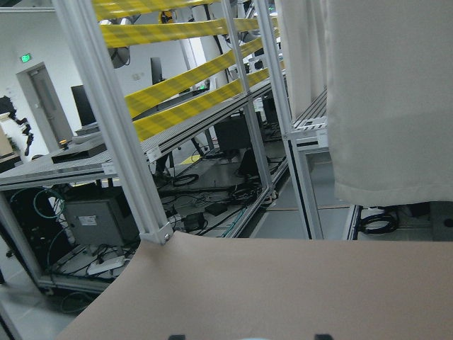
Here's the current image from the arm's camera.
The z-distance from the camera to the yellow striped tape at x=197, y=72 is 182.0 cm.
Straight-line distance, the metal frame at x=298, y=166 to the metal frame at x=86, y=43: 74.3 cm.
